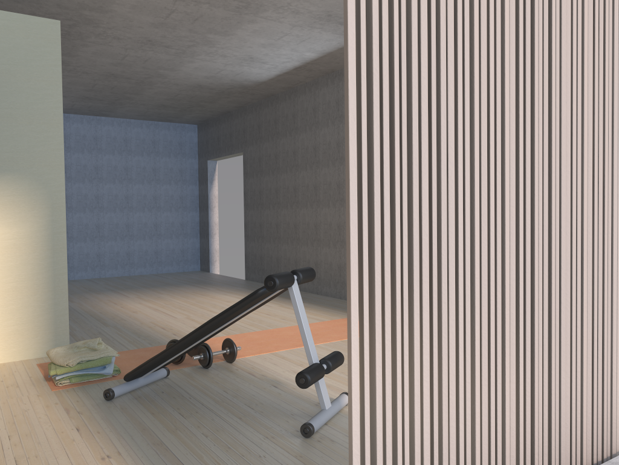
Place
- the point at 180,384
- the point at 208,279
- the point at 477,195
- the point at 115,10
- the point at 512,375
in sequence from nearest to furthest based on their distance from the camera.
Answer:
the point at 477,195, the point at 512,375, the point at 180,384, the point at 115,10, the point at 208,279

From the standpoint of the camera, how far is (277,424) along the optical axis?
2657mm

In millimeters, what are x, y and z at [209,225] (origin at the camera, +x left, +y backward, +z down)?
(1839, -9852, -128)

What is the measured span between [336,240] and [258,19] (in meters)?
2.81

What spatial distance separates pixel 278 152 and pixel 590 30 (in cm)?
624

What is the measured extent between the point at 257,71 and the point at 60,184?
3.13 meters

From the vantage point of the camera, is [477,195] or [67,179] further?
[67,179]

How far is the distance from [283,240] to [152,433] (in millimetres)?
5157

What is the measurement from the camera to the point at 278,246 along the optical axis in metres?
7.75

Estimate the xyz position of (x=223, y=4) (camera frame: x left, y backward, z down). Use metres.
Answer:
(0.71, -4.40, -1.87)

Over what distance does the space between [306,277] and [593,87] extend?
1.63m

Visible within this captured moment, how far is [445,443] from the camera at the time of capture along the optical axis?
1.28 m

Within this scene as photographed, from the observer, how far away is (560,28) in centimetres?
153

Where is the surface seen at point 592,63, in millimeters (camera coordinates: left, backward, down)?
(-845, -1604, -505)

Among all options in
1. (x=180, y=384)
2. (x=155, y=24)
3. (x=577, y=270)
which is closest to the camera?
(x=577, y=270)

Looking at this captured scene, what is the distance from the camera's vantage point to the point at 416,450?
4.04 ft

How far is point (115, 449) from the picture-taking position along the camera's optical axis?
2.39 metres

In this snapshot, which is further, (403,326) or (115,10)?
(115,10)

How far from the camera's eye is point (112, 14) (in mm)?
4574

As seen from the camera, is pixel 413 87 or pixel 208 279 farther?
pixel 208 279

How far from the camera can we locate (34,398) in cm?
308

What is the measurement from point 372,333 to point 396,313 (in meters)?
0.07

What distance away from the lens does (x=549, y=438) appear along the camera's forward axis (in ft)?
5.05
